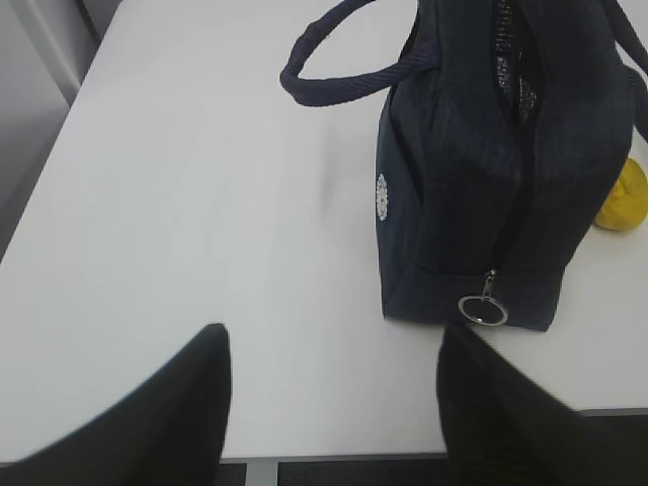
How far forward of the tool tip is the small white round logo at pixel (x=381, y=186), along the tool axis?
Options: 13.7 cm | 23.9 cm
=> 23.9 cm
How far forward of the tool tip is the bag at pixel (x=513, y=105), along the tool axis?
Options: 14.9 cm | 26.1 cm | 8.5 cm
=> 14.9 cm
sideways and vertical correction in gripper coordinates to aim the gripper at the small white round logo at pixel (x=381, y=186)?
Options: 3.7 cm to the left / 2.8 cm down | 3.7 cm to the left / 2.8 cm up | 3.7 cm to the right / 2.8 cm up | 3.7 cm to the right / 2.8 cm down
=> 3.7 cm to the right / 2.8 cm down
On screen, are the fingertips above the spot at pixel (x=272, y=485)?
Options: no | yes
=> yes
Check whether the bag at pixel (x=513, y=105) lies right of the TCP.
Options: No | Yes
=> Yes
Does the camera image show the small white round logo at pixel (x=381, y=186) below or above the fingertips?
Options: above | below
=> above
